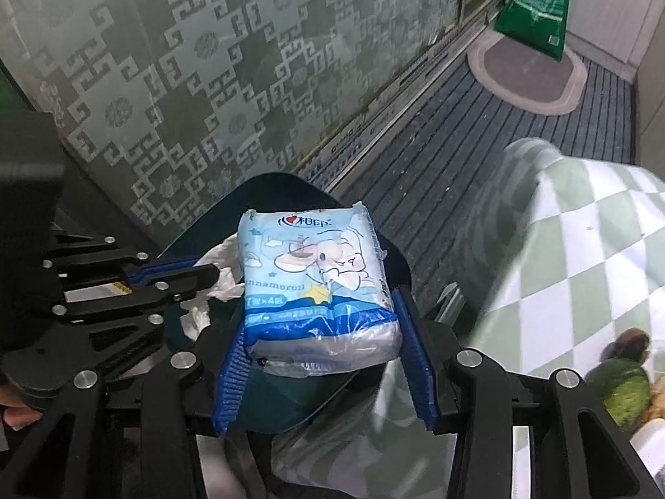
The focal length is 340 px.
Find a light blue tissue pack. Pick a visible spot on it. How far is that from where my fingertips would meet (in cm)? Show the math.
Where the fingertips would meet: pixel (328, 299), depth ≈ 12.9 cm
Light blue tissue pack: pixel (318, 300), depth ≈ 10.4 cm
Forward = object depth - fingertip depth = 10.4 - 12.9 = -2.5 cm
Right of the fingertips ≈ -0.3 cm
Down from the fingertips ≈ -0.7 cm
Total distance = √(forward² + right² + down²) = √((-2.5)² + (-0.3)² + (-0.7)²) = 2.6 cm
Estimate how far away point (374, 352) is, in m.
0.10
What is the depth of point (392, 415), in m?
0.13
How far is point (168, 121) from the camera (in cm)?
31.9
